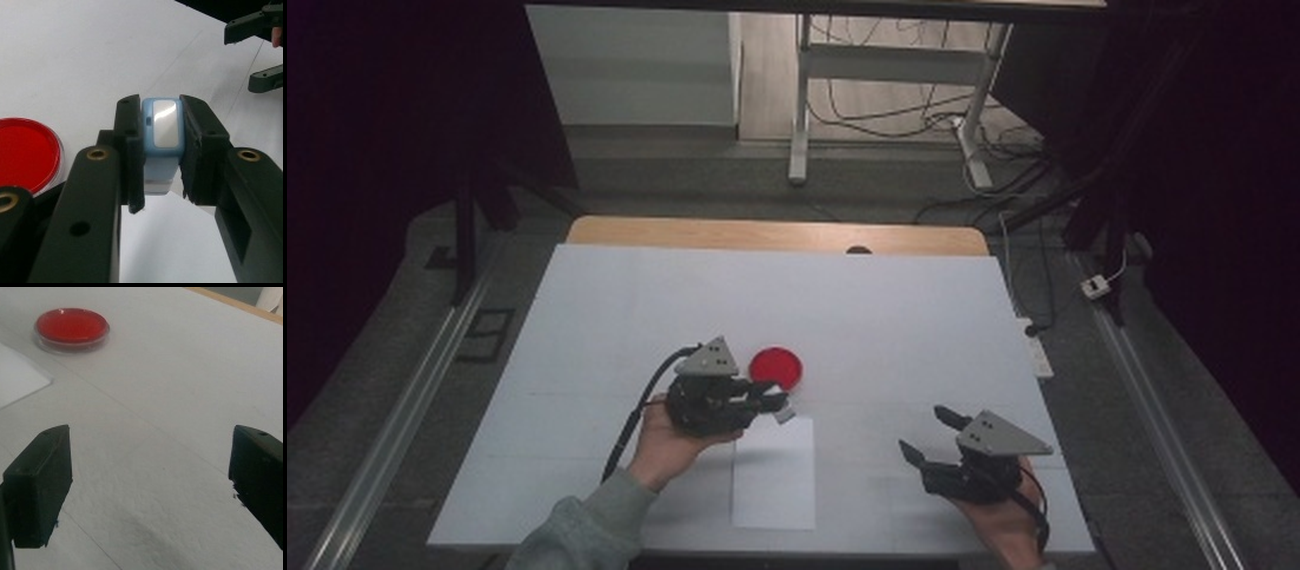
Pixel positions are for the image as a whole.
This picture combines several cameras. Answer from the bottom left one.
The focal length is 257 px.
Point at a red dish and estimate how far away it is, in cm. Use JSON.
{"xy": [72, 326], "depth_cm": 27.2}
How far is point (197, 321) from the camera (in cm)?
34.1
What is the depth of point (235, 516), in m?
0.15
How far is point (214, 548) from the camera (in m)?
0.14
